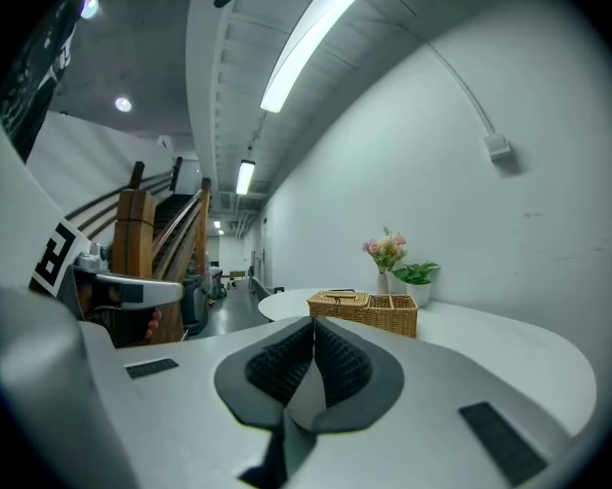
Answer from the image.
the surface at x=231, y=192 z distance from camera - 3.43m.
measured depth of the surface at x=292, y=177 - 2.15m.
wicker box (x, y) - x=364, y=314
